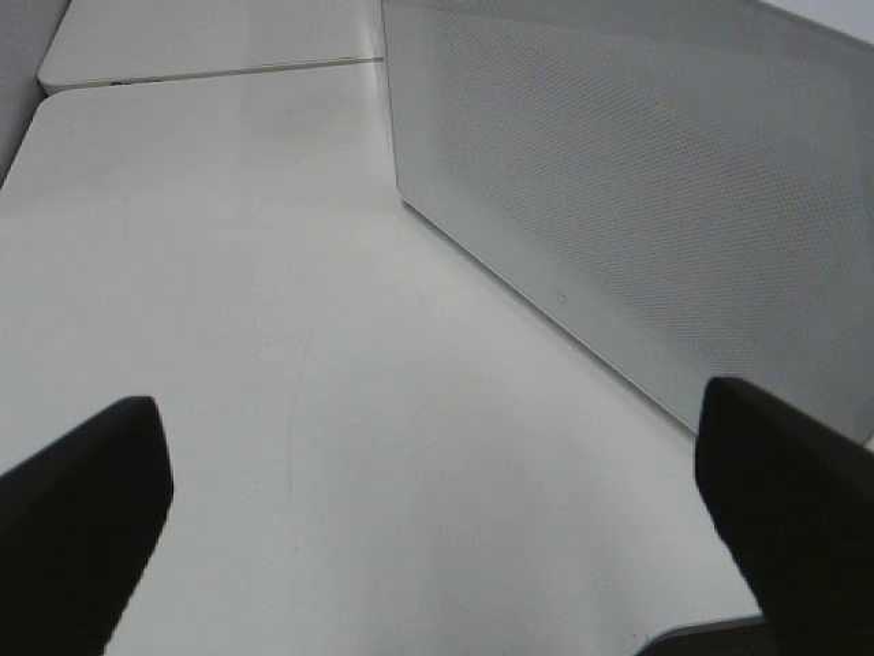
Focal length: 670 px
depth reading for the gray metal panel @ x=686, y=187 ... 0.309 m
